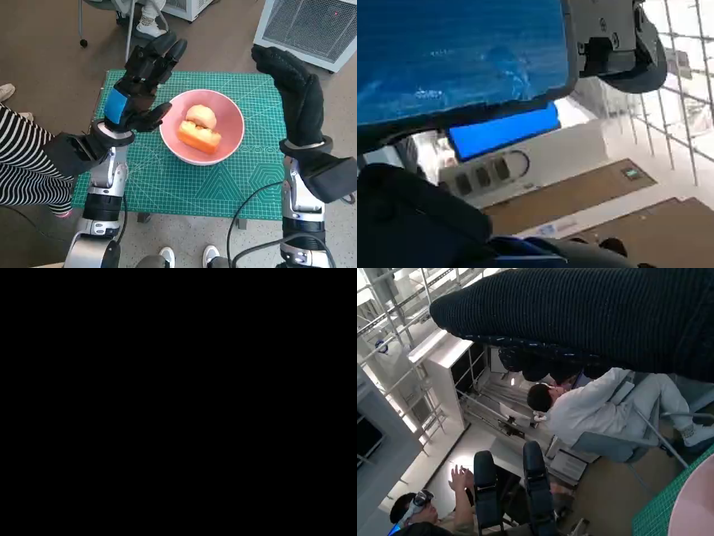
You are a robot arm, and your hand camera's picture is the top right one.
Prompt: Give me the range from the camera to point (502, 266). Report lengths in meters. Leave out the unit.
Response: 0.076

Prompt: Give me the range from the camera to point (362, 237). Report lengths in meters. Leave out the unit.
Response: 0.071

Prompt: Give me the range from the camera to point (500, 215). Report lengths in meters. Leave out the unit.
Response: 4.007

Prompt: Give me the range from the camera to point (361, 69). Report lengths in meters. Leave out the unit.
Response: 0.055

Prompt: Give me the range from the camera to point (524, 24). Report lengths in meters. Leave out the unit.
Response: 0.071

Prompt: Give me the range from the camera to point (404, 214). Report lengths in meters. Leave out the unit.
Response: 0.074

